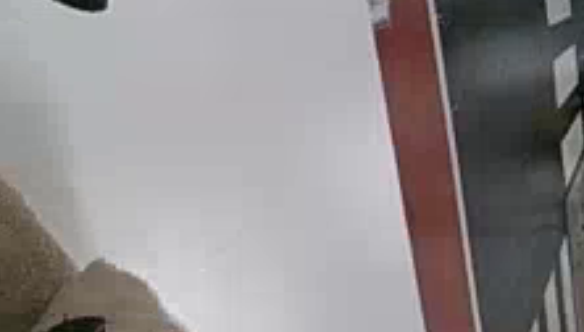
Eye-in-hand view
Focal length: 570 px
What's the z-distance of point (537, 162) from the camera? -> Approx. 5.28 metres
What's the z-distance of point (203, 209) from the camera? -> Approx. 0.38 metres
What's the z-distance of point (487, 312) from the camera? -> Approx. 3.72 metres
What's the z-distance of point (190, 101) from the camera? -> Approx. 0.38 metres
What's the z-distance of point (559, 196) from the camera? -> Approx. 5.99 metres
